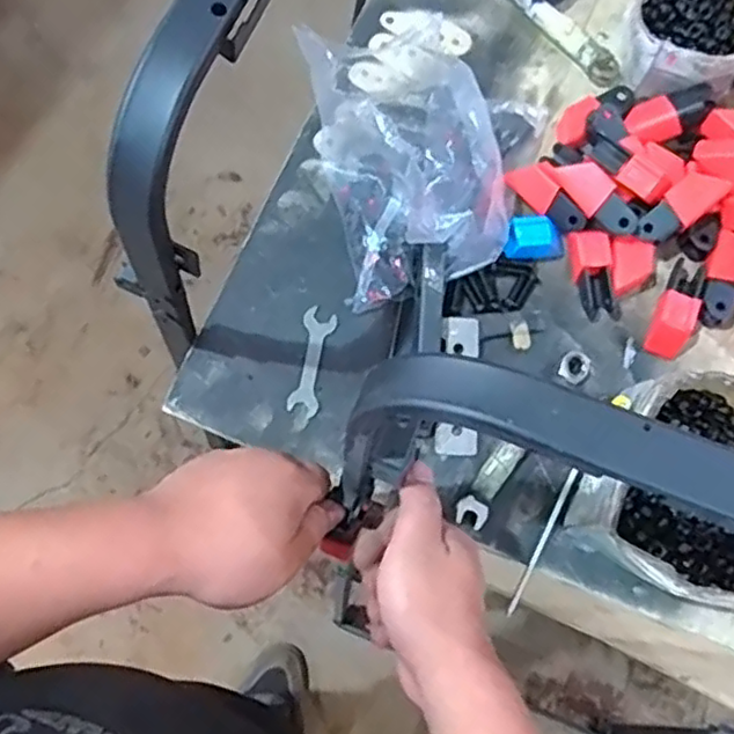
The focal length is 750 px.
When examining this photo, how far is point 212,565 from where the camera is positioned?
15.40 inches

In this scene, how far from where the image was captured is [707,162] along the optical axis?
0.674 m

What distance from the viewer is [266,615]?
4.340ft

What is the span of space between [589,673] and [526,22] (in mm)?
1083

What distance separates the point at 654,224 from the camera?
2.181 ft

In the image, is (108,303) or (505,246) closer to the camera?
(505,246)

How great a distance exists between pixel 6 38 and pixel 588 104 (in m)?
1.514

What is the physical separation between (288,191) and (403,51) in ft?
0.640

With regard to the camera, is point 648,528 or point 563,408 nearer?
point 563,408

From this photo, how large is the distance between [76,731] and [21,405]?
51.61 inches

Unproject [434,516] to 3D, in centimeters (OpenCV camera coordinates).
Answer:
(4.0, 9.0, 44.8)

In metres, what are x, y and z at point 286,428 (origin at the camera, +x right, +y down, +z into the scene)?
(-0.069, 0.053, 0.640)

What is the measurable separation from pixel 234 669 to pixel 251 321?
0.866m

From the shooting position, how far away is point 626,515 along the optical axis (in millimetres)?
585

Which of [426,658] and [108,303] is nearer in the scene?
[426,658]

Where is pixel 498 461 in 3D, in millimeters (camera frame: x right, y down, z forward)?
(109, 78, 619)

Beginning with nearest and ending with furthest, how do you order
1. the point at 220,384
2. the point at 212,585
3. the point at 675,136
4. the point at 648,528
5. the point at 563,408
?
the point at 563,408, the point at 212,585, the point at 648,528, the point at 220,384, the point at 675,136

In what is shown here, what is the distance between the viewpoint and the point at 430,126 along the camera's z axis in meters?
0.731

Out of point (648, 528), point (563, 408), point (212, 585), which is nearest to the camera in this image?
point (563, 408)

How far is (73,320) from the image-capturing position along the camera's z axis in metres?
1.509

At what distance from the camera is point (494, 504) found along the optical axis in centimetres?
62.6

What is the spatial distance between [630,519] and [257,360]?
33.4cm

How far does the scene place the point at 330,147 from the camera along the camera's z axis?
0.721 metres
